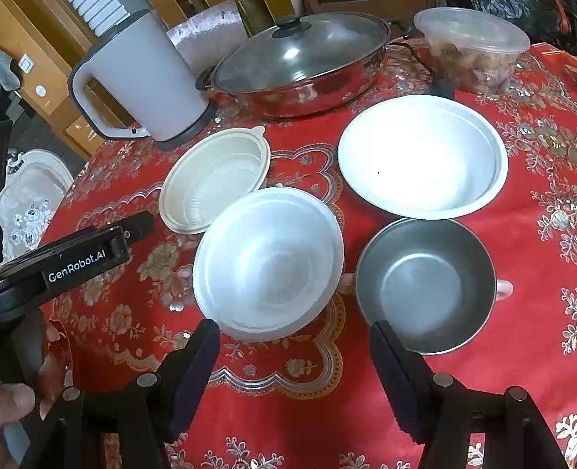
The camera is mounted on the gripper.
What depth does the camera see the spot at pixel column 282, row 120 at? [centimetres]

38.2 cm

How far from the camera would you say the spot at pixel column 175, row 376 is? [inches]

3.0 in

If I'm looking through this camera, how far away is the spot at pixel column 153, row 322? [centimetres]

29.2 cm

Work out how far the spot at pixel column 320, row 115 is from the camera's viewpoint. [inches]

14.1 in

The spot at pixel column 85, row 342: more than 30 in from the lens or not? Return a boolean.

False

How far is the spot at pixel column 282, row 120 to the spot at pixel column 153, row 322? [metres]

0.319 m

